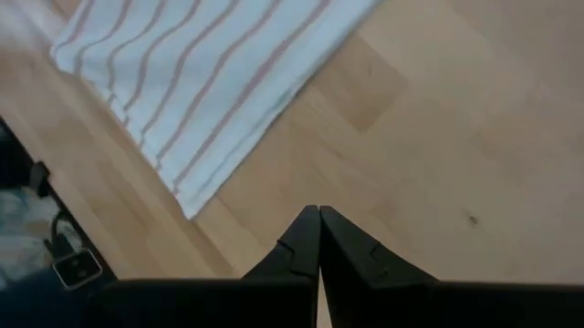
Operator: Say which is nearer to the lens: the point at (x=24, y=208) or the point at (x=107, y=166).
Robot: the point at (x=107, y=166)
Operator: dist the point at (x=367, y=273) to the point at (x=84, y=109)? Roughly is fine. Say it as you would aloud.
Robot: forty-one centimetres
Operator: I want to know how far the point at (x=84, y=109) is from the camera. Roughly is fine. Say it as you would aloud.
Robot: thirty-six centimetres
